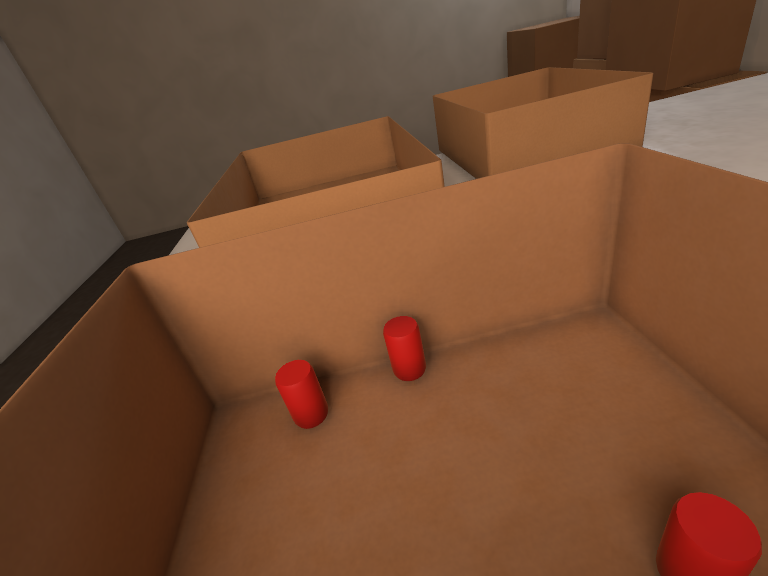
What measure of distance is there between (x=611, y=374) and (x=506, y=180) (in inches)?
9.69

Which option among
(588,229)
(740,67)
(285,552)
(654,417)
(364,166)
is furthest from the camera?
(740,67)

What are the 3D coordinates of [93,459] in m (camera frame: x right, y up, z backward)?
(-0.225, -0.133, -0.304)

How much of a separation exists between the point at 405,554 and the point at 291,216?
56.7 cm

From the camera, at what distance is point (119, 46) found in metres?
2.975

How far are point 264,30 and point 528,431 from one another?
3586mm

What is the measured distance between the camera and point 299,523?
0.369 metres

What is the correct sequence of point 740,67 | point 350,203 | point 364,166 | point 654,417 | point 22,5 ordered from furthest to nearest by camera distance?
point 22,5
point 740,67
point 364,166
point 350,203
point 654,417

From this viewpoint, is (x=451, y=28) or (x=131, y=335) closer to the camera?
(x=131, y=335)

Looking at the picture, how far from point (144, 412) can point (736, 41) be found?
112.04 inches

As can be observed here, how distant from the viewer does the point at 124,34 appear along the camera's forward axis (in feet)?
9.657

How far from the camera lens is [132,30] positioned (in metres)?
2.939

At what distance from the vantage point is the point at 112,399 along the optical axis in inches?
13.38

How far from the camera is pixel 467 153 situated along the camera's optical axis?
107.7 centimetres

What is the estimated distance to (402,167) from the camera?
1209mm

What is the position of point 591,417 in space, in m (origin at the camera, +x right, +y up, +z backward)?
(0.212, -0.132, -0.400)

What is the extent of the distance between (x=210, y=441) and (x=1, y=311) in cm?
276.3

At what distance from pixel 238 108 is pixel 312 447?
351.5cm

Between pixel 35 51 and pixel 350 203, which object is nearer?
pixel 350 203

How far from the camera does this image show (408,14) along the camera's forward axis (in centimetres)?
314.6

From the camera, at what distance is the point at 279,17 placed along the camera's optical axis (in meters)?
3.031

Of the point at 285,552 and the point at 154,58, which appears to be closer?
the point at 285,552

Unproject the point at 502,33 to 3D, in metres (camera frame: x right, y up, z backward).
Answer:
(1.000, 2.148, -3.313)
